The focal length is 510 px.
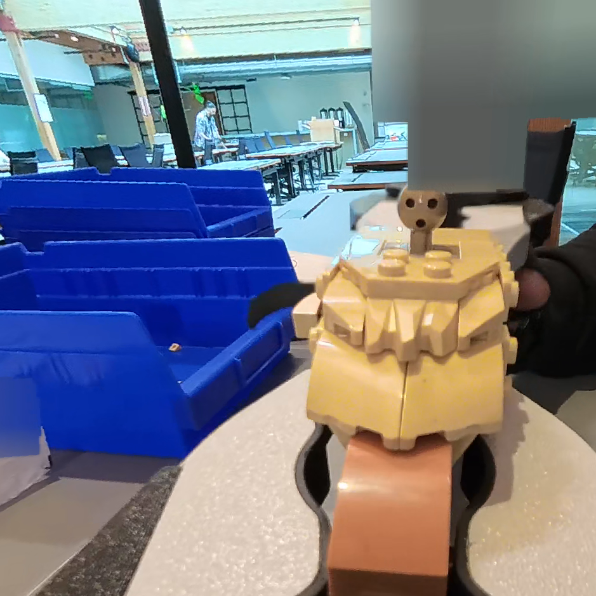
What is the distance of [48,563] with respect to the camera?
262 millimetres

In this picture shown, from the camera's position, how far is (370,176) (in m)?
4.482

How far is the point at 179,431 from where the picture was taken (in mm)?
328

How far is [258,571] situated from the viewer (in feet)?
0.224

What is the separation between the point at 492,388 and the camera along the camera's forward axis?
0.082 m

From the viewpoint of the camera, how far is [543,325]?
350 mm

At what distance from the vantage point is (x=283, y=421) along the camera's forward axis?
0.340 feet

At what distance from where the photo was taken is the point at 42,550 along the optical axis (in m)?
0.273

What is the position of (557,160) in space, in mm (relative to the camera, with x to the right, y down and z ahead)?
(444, -228, 876)

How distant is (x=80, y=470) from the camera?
0.345m

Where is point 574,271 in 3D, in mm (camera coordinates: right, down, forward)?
(205, -20, 361)
